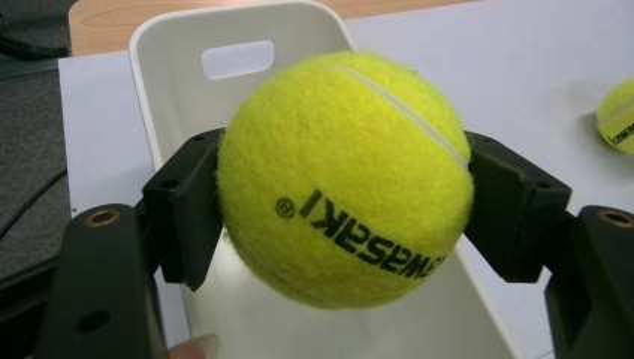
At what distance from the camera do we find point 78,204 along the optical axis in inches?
7.96

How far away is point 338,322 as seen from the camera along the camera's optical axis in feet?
0.618

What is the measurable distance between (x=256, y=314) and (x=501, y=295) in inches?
6.08

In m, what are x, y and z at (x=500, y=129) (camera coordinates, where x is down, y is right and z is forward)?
(-0.042, 0.153, 0.270)

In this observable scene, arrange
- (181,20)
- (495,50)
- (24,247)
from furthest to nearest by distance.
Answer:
1. (24,247)
2. (495,50)
3. (181,20)

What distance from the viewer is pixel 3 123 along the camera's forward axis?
35.86 inches

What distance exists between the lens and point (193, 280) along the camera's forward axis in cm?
7.9

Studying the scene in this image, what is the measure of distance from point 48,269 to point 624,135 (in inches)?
13.95

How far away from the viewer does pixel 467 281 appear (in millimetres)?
116

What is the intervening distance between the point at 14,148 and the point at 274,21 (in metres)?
1.075

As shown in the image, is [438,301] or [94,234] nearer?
[94,234]

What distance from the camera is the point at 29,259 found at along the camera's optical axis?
775 millimetres

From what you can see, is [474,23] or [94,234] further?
[474,23]

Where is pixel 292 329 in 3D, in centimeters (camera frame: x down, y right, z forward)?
(8.6, -1.4, 18.6)

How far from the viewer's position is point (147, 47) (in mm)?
150

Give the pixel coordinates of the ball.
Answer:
(344, 178)

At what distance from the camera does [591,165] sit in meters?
0.266

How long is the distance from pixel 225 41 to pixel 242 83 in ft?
0.097
